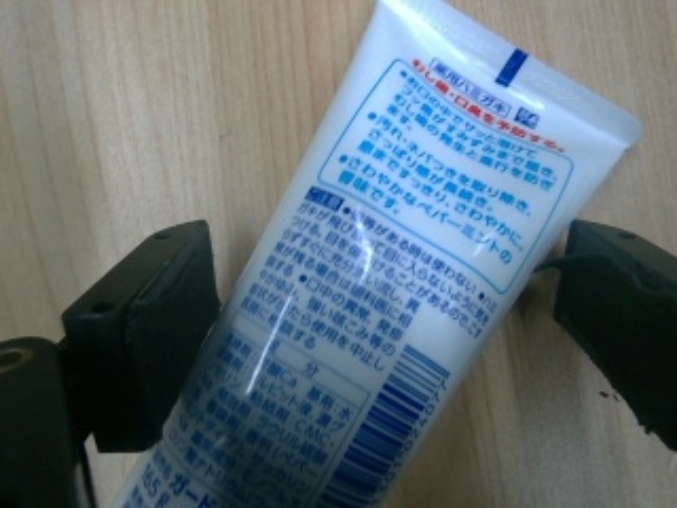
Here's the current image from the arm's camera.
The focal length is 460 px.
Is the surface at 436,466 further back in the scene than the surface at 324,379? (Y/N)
Y
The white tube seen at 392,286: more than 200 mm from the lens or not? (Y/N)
N
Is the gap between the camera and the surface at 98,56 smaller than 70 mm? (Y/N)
N
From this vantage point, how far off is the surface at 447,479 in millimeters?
Somewhere near 103 mm.
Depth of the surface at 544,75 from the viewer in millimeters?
The camera is 96 mm from the surface at 544,75.
